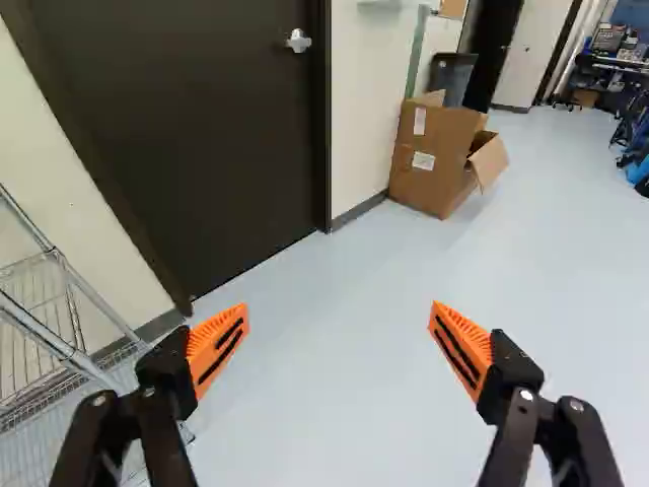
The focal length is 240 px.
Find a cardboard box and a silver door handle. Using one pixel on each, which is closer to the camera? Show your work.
Cardboard box: pixel (447, 156), depth ≈ 146.6 cm
Silver door handle: pixel (298, 41), depth ≈ 90.9 cm
Compare the depths: 90.9 < 146.6
Answer: silver door handle
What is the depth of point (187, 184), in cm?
91.1
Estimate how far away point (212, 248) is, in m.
1.103
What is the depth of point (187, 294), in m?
1.113
